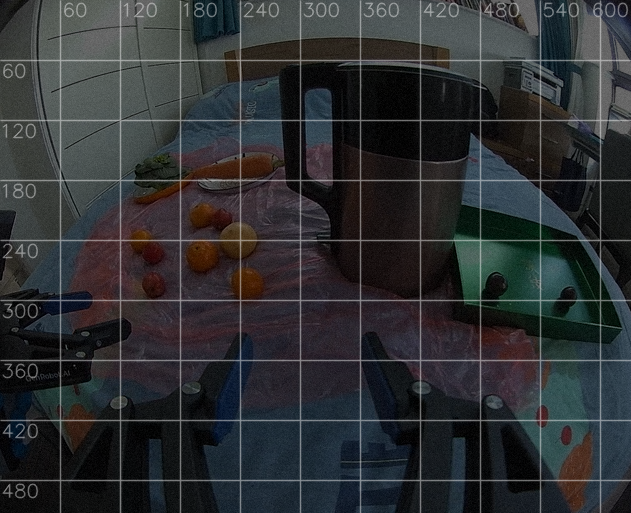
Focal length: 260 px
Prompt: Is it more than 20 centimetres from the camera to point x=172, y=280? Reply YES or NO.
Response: YES.

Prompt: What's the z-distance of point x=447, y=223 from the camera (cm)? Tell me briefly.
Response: The camera sees point x=447, y=223 at a depth of 23.2 centimetres.

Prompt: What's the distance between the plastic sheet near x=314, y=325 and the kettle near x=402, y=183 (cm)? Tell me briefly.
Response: The plastic sheet near x=314, y=325 and the kettle near x=402, y=183 are 15.4 centimetres apart.

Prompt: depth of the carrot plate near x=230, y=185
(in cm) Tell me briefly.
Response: The estimated depth of the carrot plate near x=230, y=185 from the camera is 50.8 centimetres.

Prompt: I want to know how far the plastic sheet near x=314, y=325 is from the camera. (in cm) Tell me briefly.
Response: Seen from the camera, the plastic sheet near x=314, y=325 lies at a depth of 24.2 centimetres.

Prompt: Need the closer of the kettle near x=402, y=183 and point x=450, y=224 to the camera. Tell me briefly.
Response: Of the kettle near x=402, y=183 and point x=450, y=224, nearest the camera position is the kettle near x=402, y=183.

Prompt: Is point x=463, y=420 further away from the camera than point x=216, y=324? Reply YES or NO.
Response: NO.

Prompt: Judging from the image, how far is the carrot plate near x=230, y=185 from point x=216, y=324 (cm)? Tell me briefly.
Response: Between the carrot plate near x=230, y=185 and point x=216, y=324, the distance is 34.7 centimetres.

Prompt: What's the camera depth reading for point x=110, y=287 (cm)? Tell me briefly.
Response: The distance between the lens and point x=110, y=287 is 29.8 centimetres.

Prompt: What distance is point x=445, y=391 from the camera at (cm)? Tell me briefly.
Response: The camera is separated from point x=445, y=391 by 17.6 centimetres.

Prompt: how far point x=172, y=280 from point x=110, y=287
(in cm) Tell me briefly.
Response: The Euclidean distance from point x=172, y=280 to point x=110, y=287 measures 11.8 centimetres.

